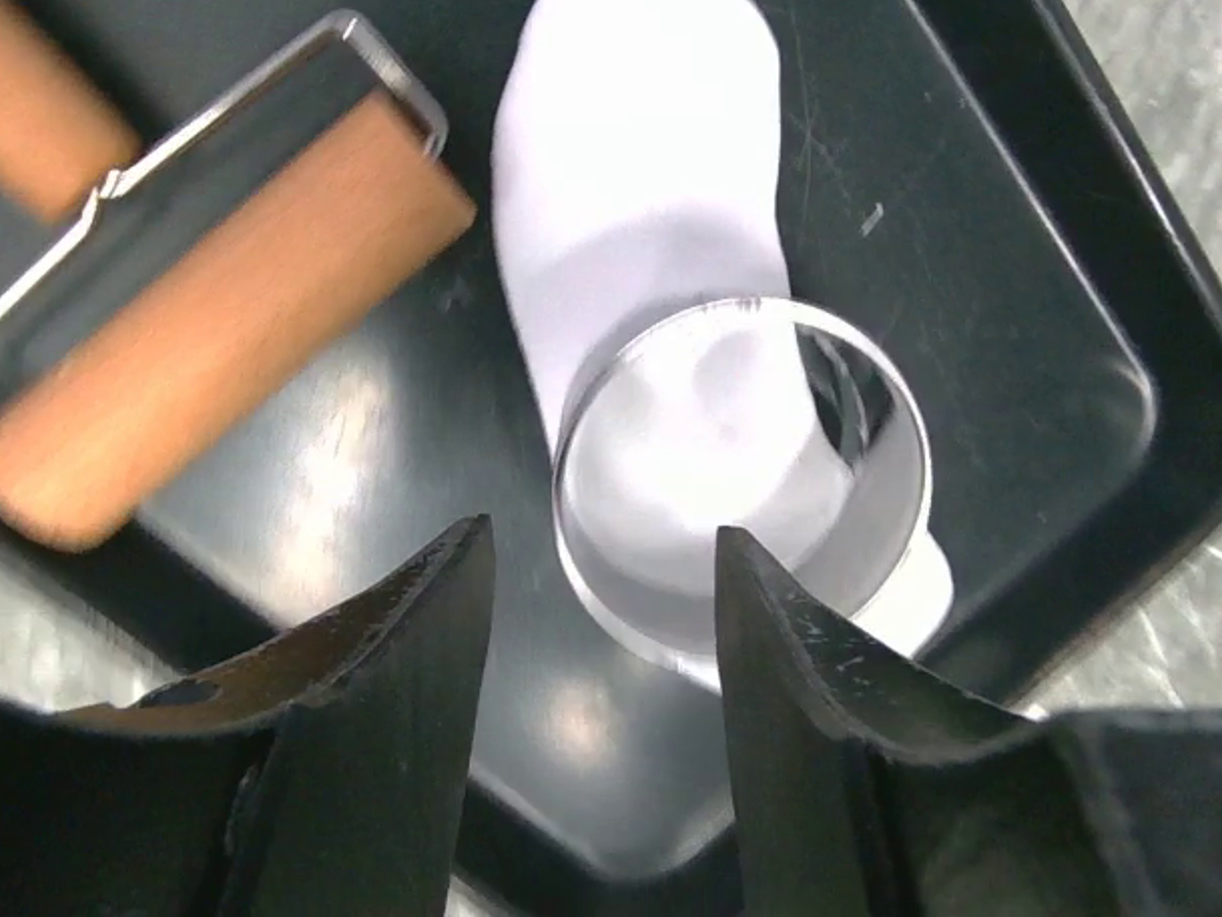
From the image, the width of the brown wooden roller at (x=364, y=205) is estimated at 1 in.
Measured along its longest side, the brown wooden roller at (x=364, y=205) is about 4 in.
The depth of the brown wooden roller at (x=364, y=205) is 6 in.
